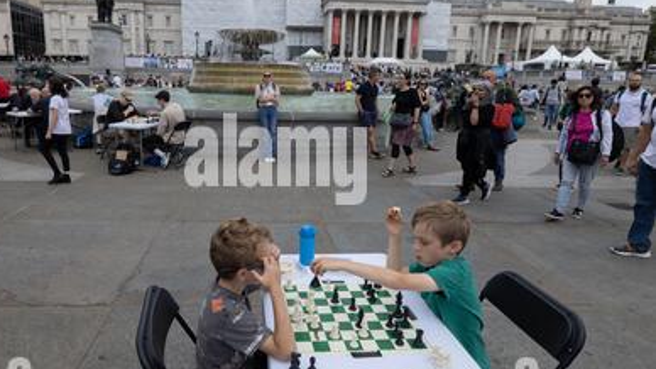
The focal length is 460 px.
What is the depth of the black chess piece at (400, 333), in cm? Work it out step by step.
Opposite edges: (398, 320), (400, 346)
True size ≈ 11.1 cm
Size in the image = √((400 - 398)² + (346 - 320)²) = 26 px
Depth = focal length × true size / size in the image = 460 × 11.1 / 26 = 196.4 cm
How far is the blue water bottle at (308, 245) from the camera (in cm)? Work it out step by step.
Opposite edges: (307, 224), (307, 267)
True size ≈ 25.6 cm
Size in the image = 267 - 224 = 43 px
Depth = focal length × true size / size in the image = 460 × 25.6 / 43 = 273.9 cm
